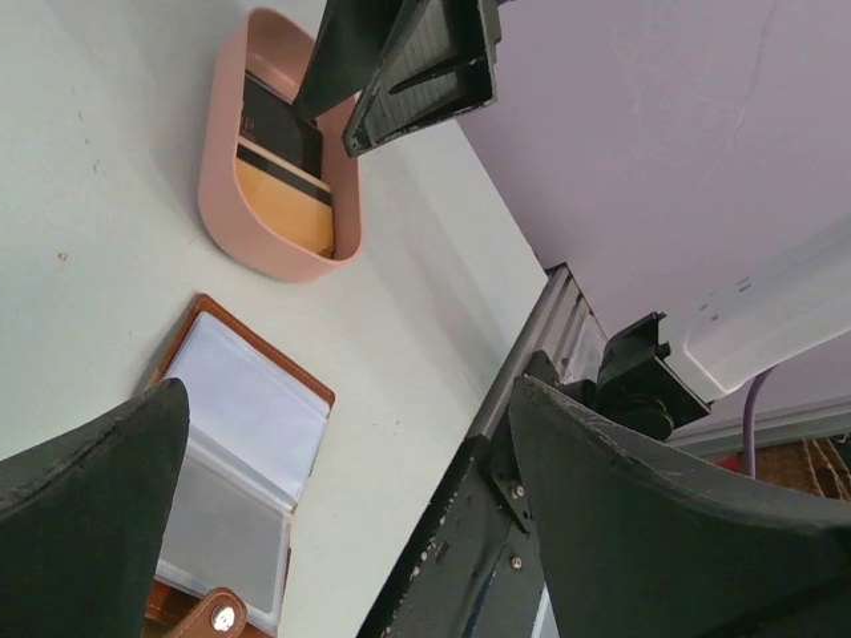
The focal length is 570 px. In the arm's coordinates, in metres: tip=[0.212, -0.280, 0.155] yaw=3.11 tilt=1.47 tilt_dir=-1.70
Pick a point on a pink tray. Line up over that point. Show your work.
Pink tray: at (266, 47)
Spot straight below the gripper: (102, 494)
Error right in the image ≈ 0.031 m
Error up in the image ≈ 0.311 m
Image right, in the arm's axes = (cos(yaw), sin(yaw)) = (cos(3.11), sin(3.11)) = (-1.000, 0.032)
Image up, in the arm's axes = (-sin(yaw), cos(yaw)) = (-0.032, -1.000)
Move = error right * image right + error up * image up = 0.031 * (-1.000, 0.032) + 0.311 * (-0.032, -1.000) = (-0.041, -0.310) m
New position = tip + move = (0.212, -0.280) + (-0.041, -0.310) = (0.171, -0.590) m
Distance to move = sqrt((-0.041)^2 + (-0.310)^2) = 0.313 m
Already lined up (within 0.02 m)? 0.313 >= 0.02, so no
